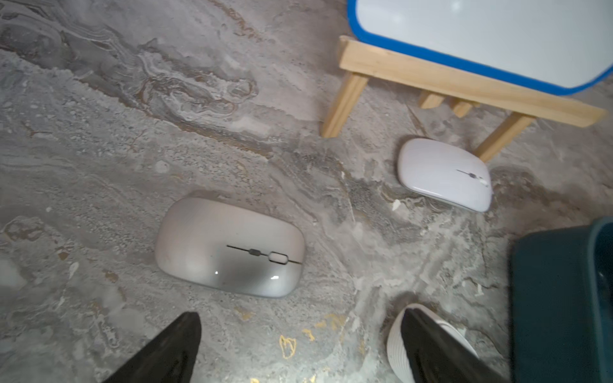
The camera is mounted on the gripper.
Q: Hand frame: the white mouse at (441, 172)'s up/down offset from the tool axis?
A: 15 mm up
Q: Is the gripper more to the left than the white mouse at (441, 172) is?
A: yes
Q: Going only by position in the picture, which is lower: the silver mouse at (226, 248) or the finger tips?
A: the finger tips
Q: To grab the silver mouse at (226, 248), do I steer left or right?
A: left
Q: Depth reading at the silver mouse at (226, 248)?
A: roughly 150 mm
